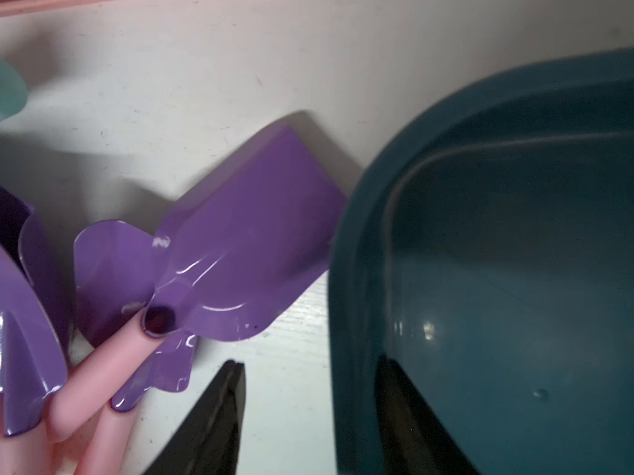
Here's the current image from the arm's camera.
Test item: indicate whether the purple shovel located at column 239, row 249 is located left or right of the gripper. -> The answer is left.
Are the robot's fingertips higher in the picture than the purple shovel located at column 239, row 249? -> No.
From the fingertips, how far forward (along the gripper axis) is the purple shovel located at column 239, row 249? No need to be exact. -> Still 4 centimetres.
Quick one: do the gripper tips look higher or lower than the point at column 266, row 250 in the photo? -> The gripper tips are lower in the photo.
